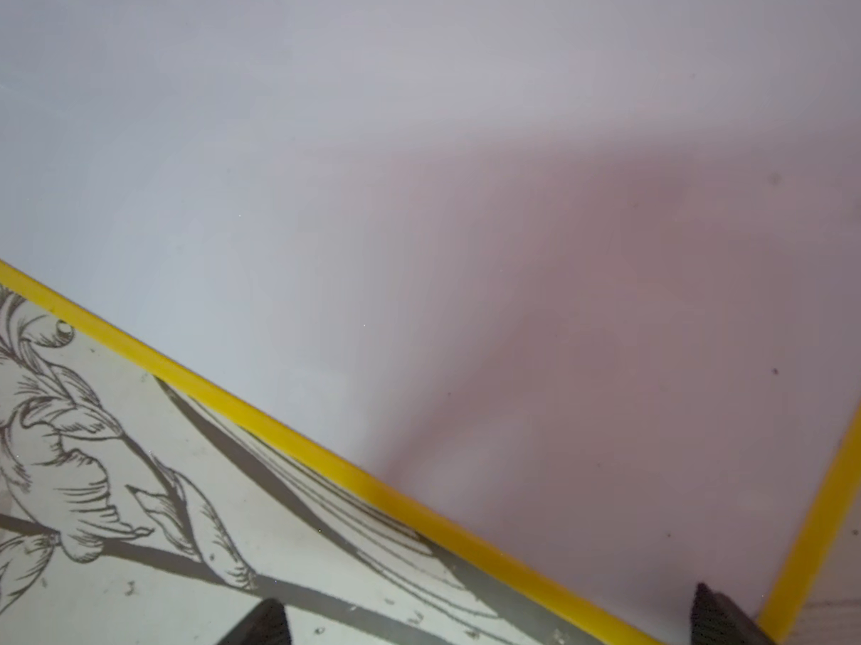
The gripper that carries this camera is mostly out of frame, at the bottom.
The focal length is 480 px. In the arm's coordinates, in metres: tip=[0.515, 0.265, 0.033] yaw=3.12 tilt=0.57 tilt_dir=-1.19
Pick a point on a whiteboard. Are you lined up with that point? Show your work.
Whiteboard: at (521, 201)
Where the gripper would land: (508, 594)
Gap right in the image: about 0.003 m
Gap up in the image: about 0.085 m
Image right, in the arm's axes = (cos(yaw), sin(yaw)) = (cos(3.12), sin(3.12)) = (-1.000, 0.022)
Image up, in the arm's axes = (-sin(yaw), cos(yaw)) = (-0.022, -1.000)
Move = gap right * image right + gap up * image up = 0.003 * (-1.000, 0.022) + 0.085 * (-0.022, -1.000) = (-0.005, -0.085) m
Target = tip + move = (0.515, 0.265) + (-0.005, -0.085) = (0.510, 0.180) m
Length of the move = sqrt((-0.005)^2 + (-0.085)^2) = 0.085 m
Lined up (within 0.02 m)? 0.085 >= 0.02, so no
